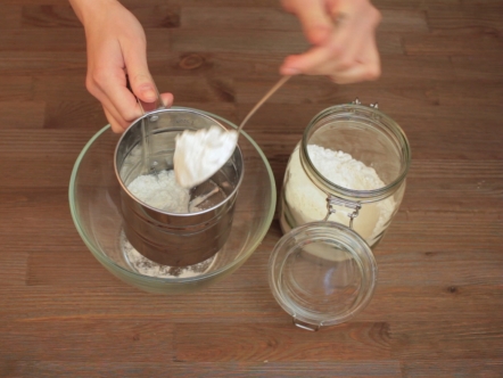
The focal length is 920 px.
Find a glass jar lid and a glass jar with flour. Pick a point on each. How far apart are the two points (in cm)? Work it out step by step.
Glass jar lid: pixel (322, 273), depth ≈ 88.5 cm
Glass jar with flour: pixel (337, 212), depth ≈ 86.6 cm
Gap in the image plane ≈ 6.1 cm
Depth gap = 88.5 - 86.6 = 1.9 cm
Straight-line distance = sqrt(gap in the image plane^2 + depth gap^2) = sqrt(6.1^2 + 1.9^2) = 6.4 cm
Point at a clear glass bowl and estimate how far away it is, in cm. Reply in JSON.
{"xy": [108, 216], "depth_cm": 90.5}
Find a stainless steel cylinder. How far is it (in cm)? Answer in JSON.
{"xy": [166, 224], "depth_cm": 80.1}
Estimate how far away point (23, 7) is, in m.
1.11
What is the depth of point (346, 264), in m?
0.88
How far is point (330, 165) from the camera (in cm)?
88.8
